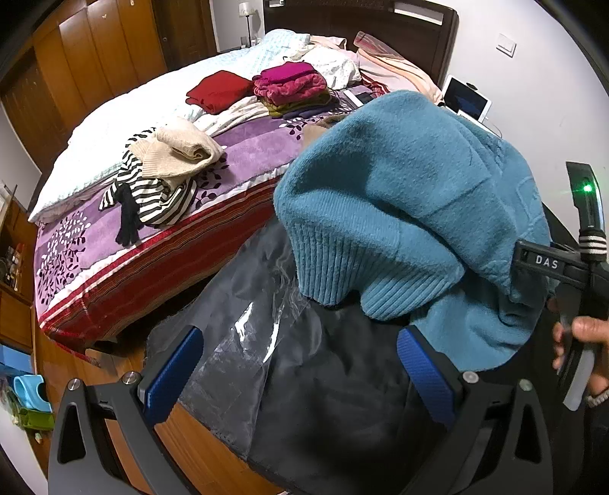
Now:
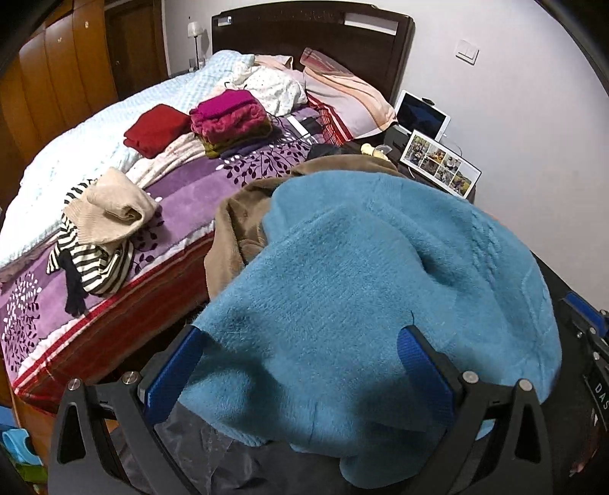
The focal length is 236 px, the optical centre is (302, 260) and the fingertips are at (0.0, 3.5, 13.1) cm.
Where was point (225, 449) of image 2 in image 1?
[296, 316]
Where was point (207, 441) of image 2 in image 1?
[278, 309]
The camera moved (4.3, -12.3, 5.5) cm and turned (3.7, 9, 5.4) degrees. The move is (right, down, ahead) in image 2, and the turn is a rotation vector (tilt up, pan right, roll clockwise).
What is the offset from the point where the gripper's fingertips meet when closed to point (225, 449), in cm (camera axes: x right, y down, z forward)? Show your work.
Match in image 1: (296, 316)
Lens distortion: too large to triangulate
Estimated depth ~ 17.9 cm
Right of the camera ~ -8.0 cm
Down from the camera ~ 19.8 cm
Offset = (right, down, depth) - fingertips = (-8.0, 19.8, 17.9) - (0.0, 3.5, 13.1) = (-8.0, 16.3, 4.8) cm
Would closing now pinch that exact spot? no
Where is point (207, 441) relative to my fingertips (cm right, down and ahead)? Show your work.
Match in image 1: (278, 309)
Lens distortion: too large to triangulate
Estimated depth ~ 18.0 cm
Right of the camera ~ -10.1 cm
Down from the camera ~ 19.2 cm
Offset = (right, down, depth) - fingertips = (-10.1, 19.2, 18.0) - (0.0, 3.5, 13.1) = (-10.1, 15.7, 4.9) cm
Would closing now pinch that exact spot? no
